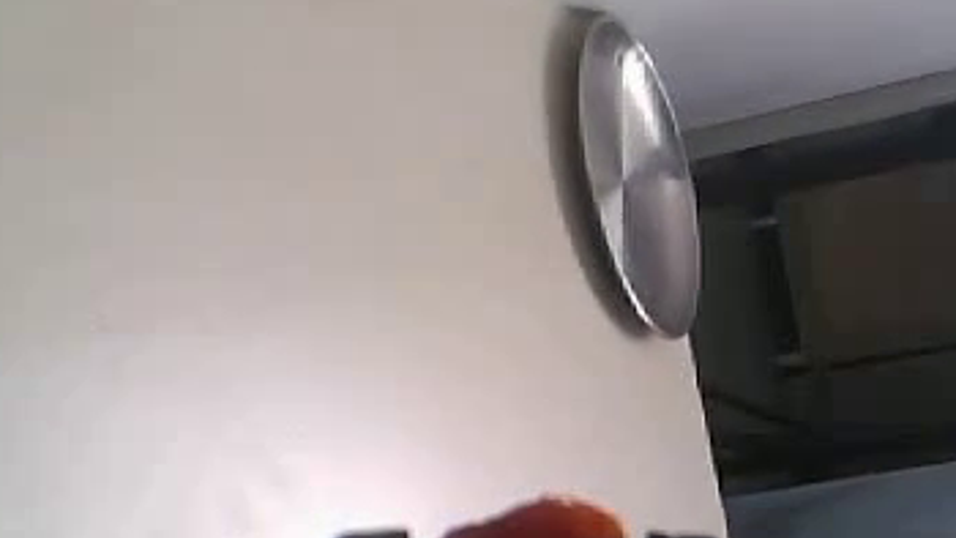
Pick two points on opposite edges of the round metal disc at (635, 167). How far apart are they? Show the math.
True size ~ 20.9 cm
Edge pixels: (598, 17), (678, 335)
Size in pixels = sqrt((678 - 598)**2 + (335 - 17)**2) = 328 px
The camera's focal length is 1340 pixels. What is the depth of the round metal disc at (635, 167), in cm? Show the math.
Distance = focal length * true size / size in pixels = 1340 * 20.9 / 328 = 85.4 cm
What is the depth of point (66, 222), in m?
0.373
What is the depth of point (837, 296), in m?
3.788
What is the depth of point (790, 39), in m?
1.089
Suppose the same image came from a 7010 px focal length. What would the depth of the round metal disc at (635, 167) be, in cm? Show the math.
Distance = focal length * true size / size in pixels = 7010 * 20.9 / 328 = 446.7 cm
